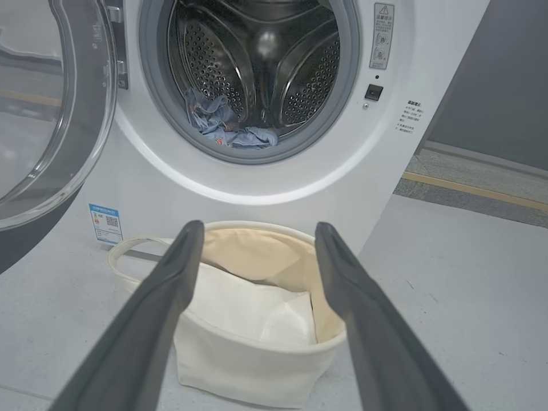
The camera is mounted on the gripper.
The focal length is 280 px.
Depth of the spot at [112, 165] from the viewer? 57.0 centimeters.
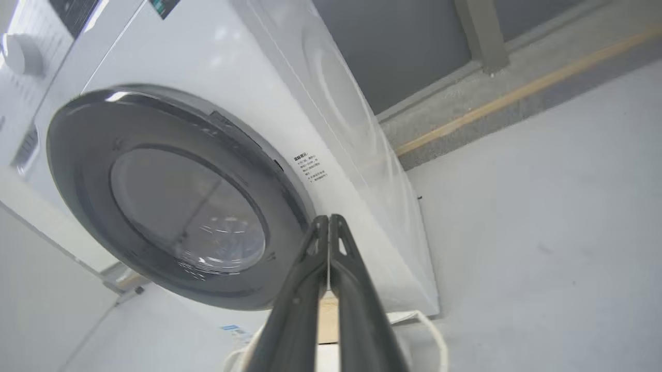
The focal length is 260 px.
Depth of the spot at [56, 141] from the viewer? 37.5 centimeters.
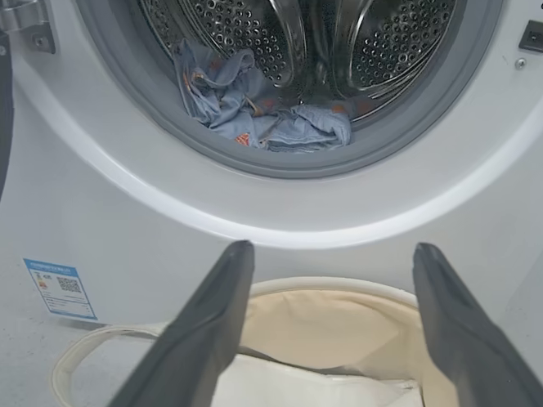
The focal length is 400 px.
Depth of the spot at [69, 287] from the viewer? 60.0 centimeters.
